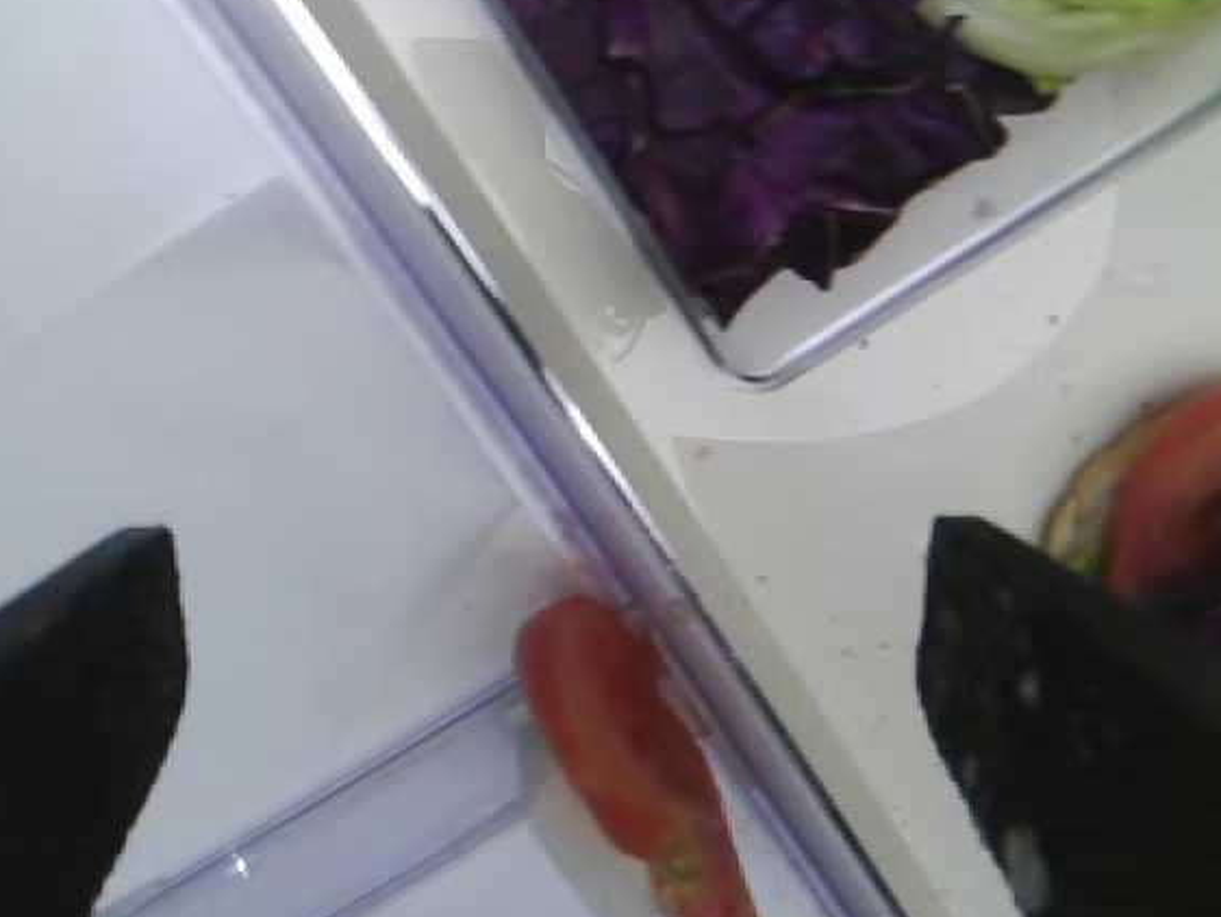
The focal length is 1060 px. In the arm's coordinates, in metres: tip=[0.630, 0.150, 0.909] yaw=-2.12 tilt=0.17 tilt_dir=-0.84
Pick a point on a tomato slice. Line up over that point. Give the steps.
Tomato slice: at (628, 755)
Spot straight below the gripper: (520, 360)
Error right in the image ≈ 0.019 m
Error up in the image ≈ -0.065 m
Image right, in the arm's axes = (cos(yaw), sin(yaw)) = (cos(-2.12), sin(-2.12)) = (-0.522, -0.853)
Image up, in the arm's axes = (-sin(yaw), cos(yaw)) = (0.853, -0.522)
Move = error right × image right + error up × image up = 0.019 × (-0.522, -0.853) + (-0.065) × (0.853, -0.522) = (-0.065, 0.018) m
Target = tip + move = (0.630, 0.150) + (-0.065, 0.018) = (0.565, 0.168) m
Length of the move = √((-0.065)² + 0.018²) = 0.067 m
Lined up already (within 0.02 m)? 0.067 ≥ 0.02, so no
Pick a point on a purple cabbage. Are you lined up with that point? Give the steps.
Purple cabbage: at (770, 96)
Spot straight below the gripper: (520, 360)
Error right in the image ≈ 0.049 m
Error up in the image ≈ 0.057 m
Image right, in the arm's axes = (cos(yaw), sin(yaw)) = (cos(-2.12), sin(-2.12)) = (-0.522, -0.853)
Image up, in the arm's axes = (-sin(yaw), cos(yaw)) = (0.853, -0.522)
Move = error right × image right + error up × image up = 0.049 × (-0.522, -0.853) + 0.057 × (0.853, -0.522) = (0.023, -0.072) m
Target = tip + move = (0.630, 0.150) + (0.023, -0.072) = (0.653, 0.078) m
Length of the move = √(0.023² + (-0.072)²) = 0.076 m
Lined up (within 0.02 m)? 0.076 ≥ 0.02, so no
